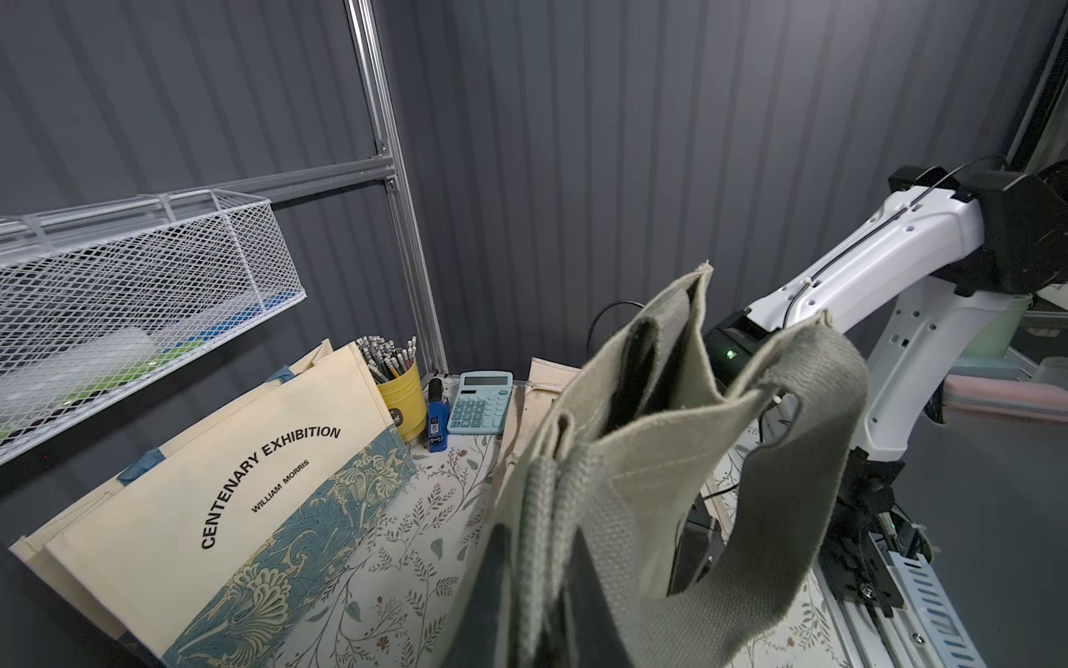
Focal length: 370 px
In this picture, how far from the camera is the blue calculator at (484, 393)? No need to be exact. The depth is 80 cm.
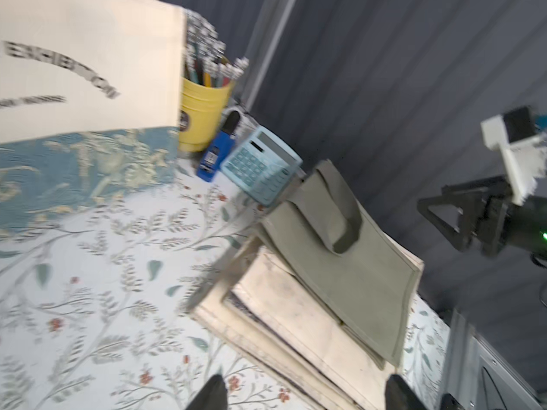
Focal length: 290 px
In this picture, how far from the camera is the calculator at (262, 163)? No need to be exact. The depth is 60 cm.
